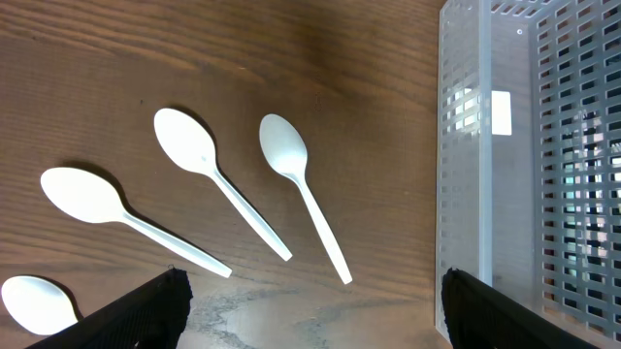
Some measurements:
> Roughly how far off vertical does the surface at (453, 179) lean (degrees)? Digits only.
8
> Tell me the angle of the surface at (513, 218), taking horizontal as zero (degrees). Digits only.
0
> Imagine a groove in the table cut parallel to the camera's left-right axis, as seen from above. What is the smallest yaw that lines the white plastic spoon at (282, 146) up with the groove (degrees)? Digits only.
63
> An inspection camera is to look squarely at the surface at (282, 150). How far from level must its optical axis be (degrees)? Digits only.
84
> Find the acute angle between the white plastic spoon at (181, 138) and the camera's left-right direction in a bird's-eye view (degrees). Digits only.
45
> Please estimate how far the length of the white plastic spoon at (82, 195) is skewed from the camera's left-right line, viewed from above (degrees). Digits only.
23
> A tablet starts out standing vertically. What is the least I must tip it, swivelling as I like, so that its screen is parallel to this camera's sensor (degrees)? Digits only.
82
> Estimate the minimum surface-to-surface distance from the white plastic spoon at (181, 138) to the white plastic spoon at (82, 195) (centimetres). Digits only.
3.8
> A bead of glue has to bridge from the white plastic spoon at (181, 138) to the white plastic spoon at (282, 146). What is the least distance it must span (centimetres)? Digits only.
2.8
